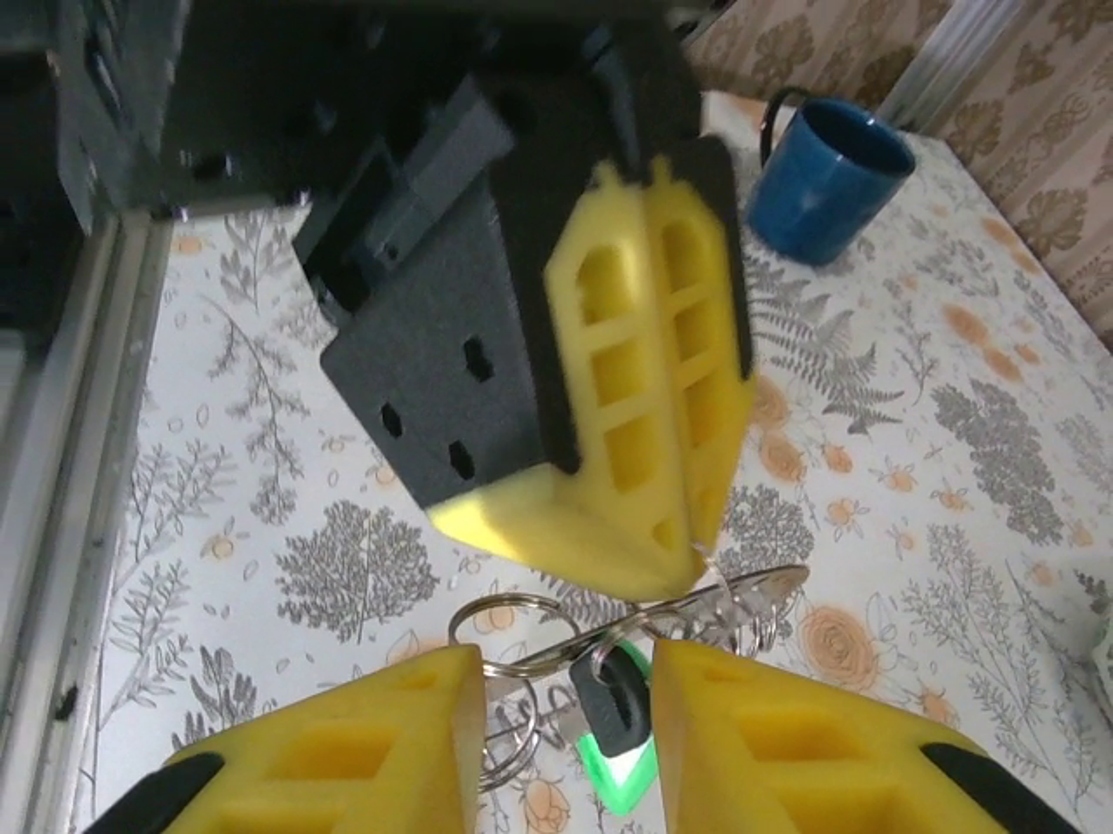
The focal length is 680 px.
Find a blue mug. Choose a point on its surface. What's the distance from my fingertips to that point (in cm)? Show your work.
Where the fingertips would meet: at (570, 674), depth ≈ 9.3 cm
Blue mug: at (837, 165), depth ≈ 43.5 cm
Forward = object depth − fingertip depth = 43.5 − 9.3 = 34.2 cm
Right of the fingertips ≈ 17.7 cm
Down from the fingertips ≈ -19.7 cm
Distance = √(forward² + right² + down²) = √(34.2² + 17.7² + (-19.7)²) = 43.3 cm
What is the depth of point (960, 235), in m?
0.611
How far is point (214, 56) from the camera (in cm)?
6.4
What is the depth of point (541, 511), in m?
0.087
